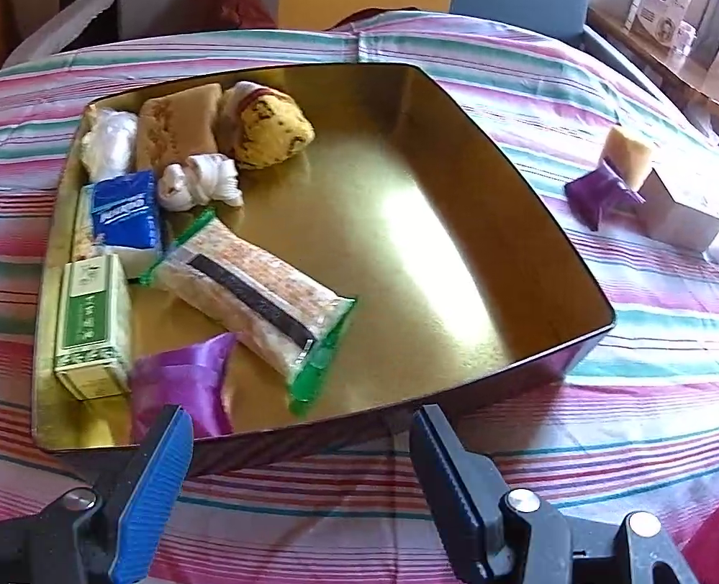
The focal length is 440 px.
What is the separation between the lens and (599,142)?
456 mm

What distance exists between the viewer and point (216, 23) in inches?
28.61

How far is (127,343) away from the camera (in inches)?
7.92

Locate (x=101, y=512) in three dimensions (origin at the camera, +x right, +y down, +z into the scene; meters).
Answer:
(-0.044, 0.039, 0.061)

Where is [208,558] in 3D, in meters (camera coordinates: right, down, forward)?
(-0.062, 0.116, 0.159)

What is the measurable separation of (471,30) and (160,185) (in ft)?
1.53

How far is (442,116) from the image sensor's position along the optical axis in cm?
33.1

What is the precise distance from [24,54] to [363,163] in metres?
0.61

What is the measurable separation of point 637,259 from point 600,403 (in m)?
0.17

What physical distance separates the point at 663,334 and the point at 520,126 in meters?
0.26

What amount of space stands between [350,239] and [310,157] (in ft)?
0.29

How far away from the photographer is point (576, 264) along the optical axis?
9.03 inches

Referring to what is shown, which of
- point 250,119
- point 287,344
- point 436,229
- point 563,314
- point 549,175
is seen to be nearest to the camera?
point 287,344

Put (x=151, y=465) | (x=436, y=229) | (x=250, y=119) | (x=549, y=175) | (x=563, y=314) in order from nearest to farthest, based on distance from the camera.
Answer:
(x=151, y=465) → (x=563, y=314) → (x=250, y=119) → (x=436, y=229) → (x=549, y=175)

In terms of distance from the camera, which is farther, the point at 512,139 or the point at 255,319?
the point at 512,139

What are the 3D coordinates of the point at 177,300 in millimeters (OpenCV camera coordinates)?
(-104, 5, 238)

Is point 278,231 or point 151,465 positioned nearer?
point 151,465

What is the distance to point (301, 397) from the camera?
0.686 feet

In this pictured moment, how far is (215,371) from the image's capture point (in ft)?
0.59

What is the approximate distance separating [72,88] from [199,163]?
29.0cm

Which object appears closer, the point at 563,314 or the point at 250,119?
the point at 563,314

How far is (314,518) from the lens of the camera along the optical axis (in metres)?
0.18

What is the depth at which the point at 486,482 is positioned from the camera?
8.1cm
